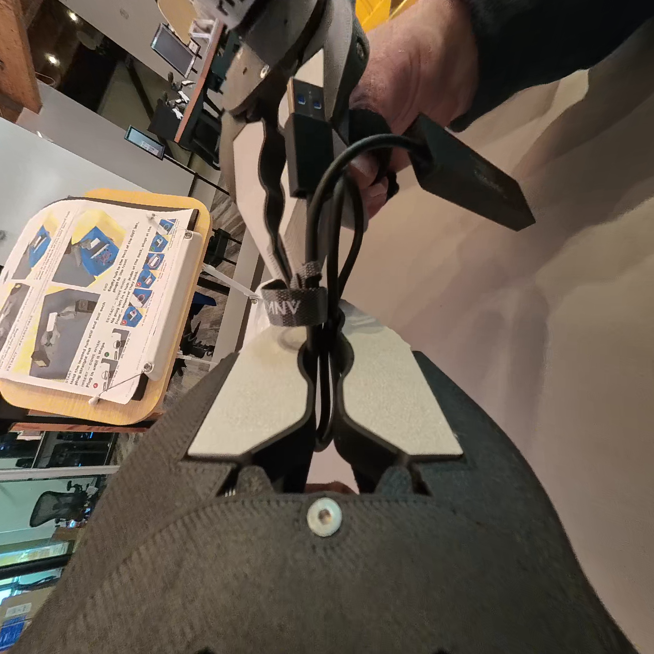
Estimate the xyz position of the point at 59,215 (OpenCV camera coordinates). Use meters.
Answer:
(-0.427, -0.177, 0.438)

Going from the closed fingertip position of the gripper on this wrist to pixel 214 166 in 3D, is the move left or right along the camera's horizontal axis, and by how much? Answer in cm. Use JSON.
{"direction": "left", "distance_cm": 113.4}

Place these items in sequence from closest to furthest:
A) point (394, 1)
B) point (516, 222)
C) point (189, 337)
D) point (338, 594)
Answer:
point (338, 594) → point (516, 222) → point (394, 1) → point (189, 337)

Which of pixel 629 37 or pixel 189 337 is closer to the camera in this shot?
pixel 629 37

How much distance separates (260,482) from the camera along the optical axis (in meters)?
0.057

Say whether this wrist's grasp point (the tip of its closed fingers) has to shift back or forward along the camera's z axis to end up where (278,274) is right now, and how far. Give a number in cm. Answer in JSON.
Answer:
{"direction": "back", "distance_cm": 2.9}

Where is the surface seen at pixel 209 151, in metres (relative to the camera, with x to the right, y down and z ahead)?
(-1.093, -1.628, 2.549)

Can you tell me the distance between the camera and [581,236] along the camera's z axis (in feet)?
0.639

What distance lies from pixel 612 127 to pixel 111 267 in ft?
1.845

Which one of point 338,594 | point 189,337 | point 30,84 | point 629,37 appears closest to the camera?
point 338,594

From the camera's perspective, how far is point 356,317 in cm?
11.2

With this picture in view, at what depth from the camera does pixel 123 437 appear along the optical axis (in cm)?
490.1

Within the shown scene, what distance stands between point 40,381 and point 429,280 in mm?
504

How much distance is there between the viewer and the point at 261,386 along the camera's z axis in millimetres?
81

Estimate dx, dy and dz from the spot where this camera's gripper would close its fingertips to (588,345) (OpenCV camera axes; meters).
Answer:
(0.168, 0.023, 0.034)

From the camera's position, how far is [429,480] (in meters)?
0.058

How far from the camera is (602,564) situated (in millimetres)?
149

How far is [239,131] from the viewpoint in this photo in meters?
0.145

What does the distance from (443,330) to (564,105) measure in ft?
0.681

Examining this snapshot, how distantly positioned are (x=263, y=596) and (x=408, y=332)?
0.260m

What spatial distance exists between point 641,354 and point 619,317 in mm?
24

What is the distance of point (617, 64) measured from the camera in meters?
0.206

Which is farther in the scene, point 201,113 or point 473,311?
point 201,113

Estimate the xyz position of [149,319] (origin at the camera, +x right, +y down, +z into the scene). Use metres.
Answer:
(-0.239, -0.010, 0.370)

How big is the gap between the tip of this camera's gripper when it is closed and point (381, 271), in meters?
0.210

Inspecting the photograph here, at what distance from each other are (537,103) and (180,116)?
2.831 metres

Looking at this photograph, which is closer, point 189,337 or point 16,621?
point 189,337
